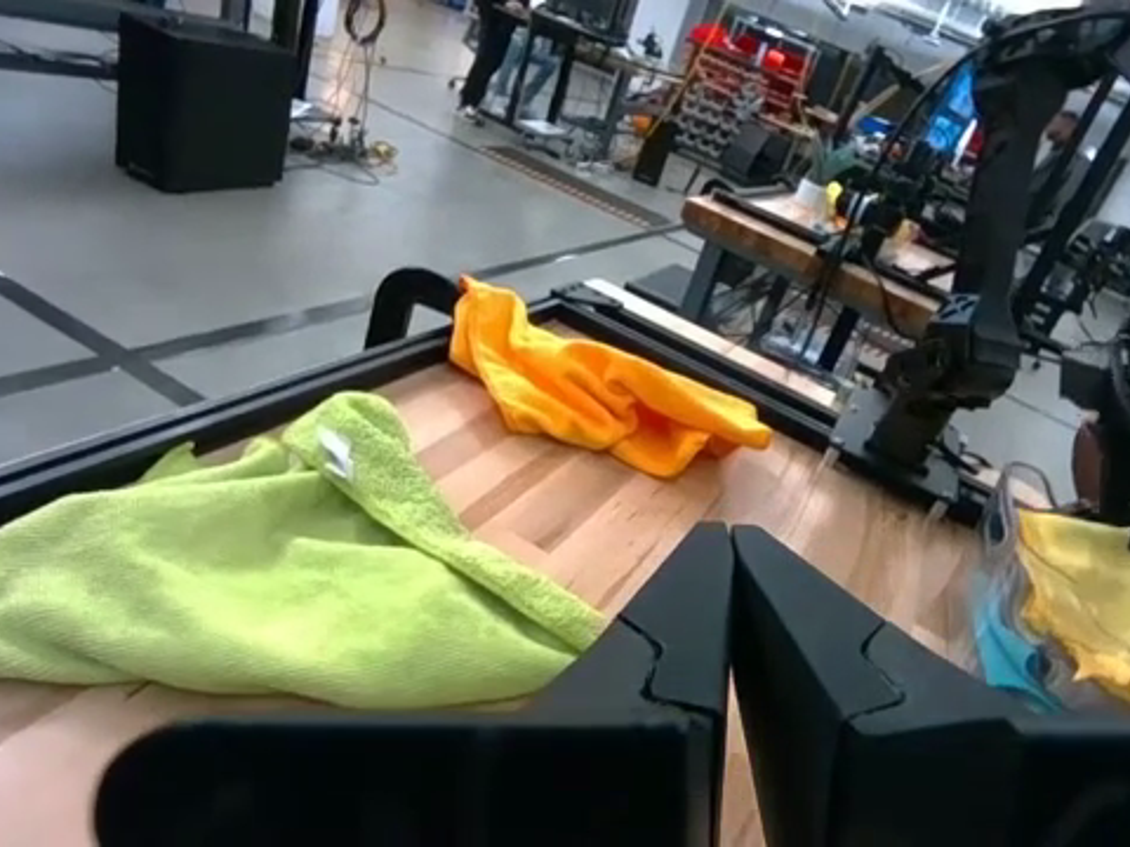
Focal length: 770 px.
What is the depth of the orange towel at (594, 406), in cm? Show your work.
Physical size ≈ 7.7 cm
Edge pixels: (577, 444), (621, 350)
Size in pixels = √((621 - 577)² + (444 - 350)²) = 104 px
Distance from the camera = focal length · physical size / size in pixels = 770 · 7.7 / 104 = 57.0 cm
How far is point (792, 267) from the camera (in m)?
1.663
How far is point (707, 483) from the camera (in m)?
0.586
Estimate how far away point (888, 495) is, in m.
0.682
